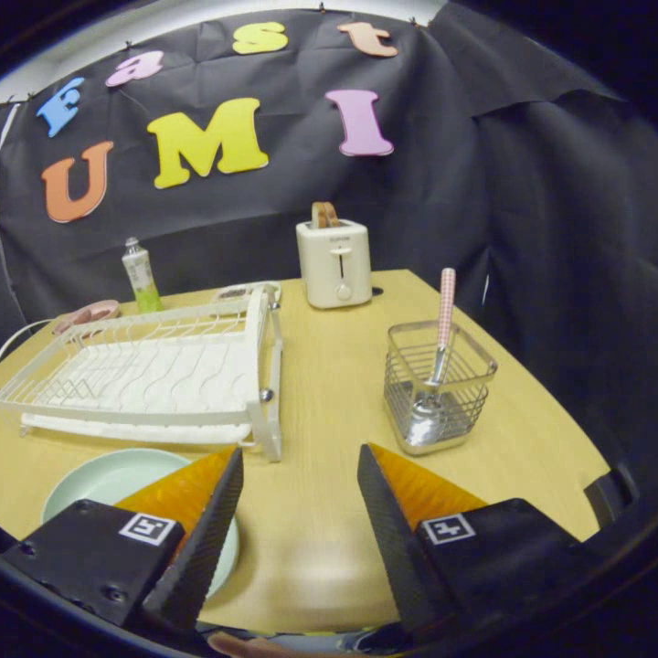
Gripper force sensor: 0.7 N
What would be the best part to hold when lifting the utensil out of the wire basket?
Its upright handle

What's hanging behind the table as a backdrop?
Black sheeting with colorful letters

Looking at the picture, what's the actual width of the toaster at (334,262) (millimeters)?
I'd say 124 millimetres.

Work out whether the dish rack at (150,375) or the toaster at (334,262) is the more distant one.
The toaster, I'd say.

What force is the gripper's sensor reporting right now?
The gripper's force sensor reads 0.7 N.

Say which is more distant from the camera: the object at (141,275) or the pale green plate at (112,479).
The object at (141,275), it's more distant.

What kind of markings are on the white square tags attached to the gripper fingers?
Black, blocky marker patterns

